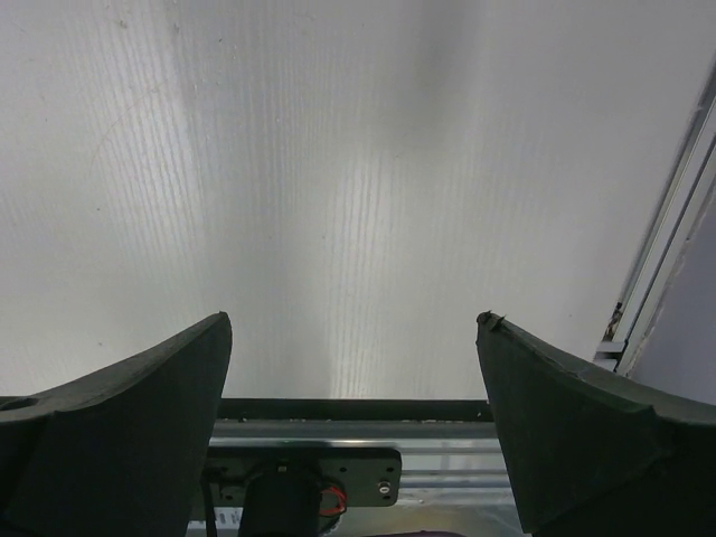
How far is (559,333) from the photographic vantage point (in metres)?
0.315

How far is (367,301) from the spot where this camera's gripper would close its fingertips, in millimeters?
145

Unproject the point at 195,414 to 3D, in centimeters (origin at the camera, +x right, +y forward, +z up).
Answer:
(-4.3, 11.6, -3.9)

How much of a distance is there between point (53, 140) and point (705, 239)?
432mm

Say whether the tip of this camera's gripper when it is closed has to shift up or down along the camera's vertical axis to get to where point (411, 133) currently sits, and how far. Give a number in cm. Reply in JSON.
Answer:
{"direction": "up", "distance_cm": 9.2}

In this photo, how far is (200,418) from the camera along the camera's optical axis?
0.120 metres

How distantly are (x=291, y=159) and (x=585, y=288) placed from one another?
0.697ft

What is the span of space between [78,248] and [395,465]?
0.291 metres

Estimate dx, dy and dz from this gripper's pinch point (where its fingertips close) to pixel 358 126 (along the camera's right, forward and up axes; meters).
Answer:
(0.002, 0.087, 0.094)

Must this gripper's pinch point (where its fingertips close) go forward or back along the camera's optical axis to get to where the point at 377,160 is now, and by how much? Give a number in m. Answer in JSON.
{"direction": "forward", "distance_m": 0.097}

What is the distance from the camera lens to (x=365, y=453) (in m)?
0.369

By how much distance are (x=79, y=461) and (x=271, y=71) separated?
0.202 metres

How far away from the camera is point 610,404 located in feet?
0.240

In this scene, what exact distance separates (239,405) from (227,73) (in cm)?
24.5

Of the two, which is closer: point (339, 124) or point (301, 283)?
point (339, 124)

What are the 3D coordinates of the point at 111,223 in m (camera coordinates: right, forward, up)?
(-0.148, 0.260, 0.028)

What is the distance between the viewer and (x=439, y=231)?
0.885 ft

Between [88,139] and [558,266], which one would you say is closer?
[88,139]

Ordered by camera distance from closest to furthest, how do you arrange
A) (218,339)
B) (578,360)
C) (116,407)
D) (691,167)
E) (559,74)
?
(116,407) → (578,360) → (218,339) → (559,74) → (691,167)

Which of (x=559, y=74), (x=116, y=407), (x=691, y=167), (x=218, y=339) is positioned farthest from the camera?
(x=691, y=167)

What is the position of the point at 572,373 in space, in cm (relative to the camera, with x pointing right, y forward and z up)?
(4.5, 9.1, -2.2)

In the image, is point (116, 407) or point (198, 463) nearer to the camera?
point (116, 407)

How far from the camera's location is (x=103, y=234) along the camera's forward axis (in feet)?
0.866

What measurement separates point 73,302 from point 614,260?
0.360 meters

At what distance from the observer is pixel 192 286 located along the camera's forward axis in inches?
11.21

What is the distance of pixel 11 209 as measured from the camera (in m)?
0.254

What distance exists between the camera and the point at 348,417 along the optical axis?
1.185 feet
